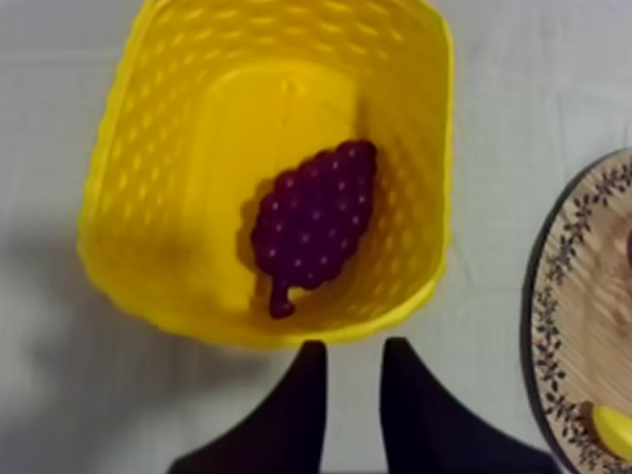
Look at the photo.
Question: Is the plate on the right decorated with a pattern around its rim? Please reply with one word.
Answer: Yes

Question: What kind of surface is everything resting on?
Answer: Everything is resting on a pale, whitish-grey surface.

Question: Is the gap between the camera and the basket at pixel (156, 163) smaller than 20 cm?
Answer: No.

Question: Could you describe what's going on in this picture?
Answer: A yellow plastic basket holds a dark purple toy bunch of grapes. To the right is part of a plate with a dark floral border and a yellow object near its edge. Two dark gripper fingers reach in from the bottom of the view.

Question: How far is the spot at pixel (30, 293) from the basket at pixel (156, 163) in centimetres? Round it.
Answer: 15

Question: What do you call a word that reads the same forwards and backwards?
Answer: A palindrome

